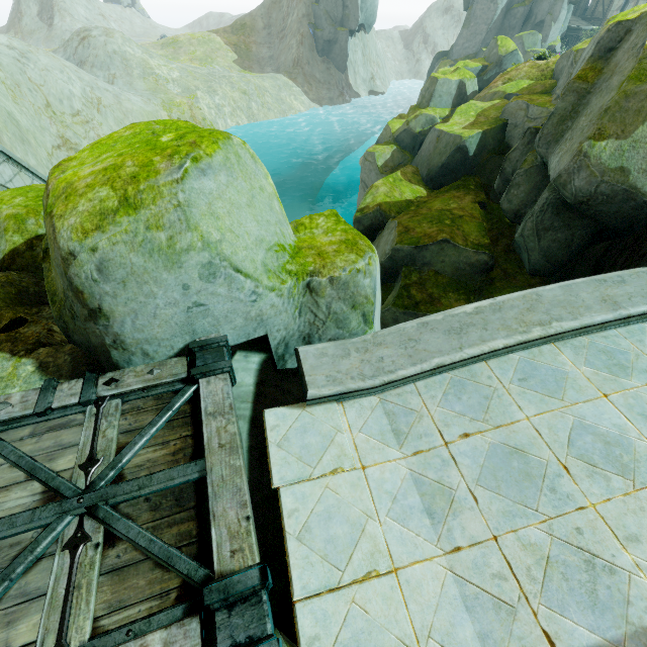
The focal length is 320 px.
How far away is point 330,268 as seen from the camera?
4.53 m

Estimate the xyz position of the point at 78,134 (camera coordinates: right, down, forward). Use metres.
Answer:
(-21.08, -16.21, 27.81)

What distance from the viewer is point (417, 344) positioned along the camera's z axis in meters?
3.83

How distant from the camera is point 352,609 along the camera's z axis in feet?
7.97

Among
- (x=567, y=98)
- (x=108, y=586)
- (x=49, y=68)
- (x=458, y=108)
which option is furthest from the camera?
(x=49, y=68)

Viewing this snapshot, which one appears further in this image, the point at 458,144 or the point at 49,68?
the point at 49,68

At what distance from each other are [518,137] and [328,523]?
66.1ft

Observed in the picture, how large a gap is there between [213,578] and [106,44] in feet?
161

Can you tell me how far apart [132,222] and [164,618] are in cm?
339

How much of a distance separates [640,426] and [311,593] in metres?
3.50

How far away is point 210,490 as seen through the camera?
2850 mm

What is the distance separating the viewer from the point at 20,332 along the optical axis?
454cm

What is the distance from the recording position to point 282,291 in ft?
14.5

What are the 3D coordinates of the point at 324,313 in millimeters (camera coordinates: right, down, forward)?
(7, -141, 4742)

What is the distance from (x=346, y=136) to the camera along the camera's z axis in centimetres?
4978

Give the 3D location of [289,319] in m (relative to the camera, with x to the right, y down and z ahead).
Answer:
(-0.49, -0.05, 4.68)

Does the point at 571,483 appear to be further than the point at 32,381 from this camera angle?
No

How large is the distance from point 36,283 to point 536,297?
7823 mm

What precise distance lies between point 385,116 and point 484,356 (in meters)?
62.7

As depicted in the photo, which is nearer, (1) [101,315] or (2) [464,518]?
(2) [464,518]

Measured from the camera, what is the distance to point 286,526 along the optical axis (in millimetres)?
2795

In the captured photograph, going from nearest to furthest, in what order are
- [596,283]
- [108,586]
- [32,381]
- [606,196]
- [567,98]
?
1. [108,586]
2. [32,381]
3. [596,283]
4. [606,196]
5. [567,98]

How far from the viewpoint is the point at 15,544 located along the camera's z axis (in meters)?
2.66
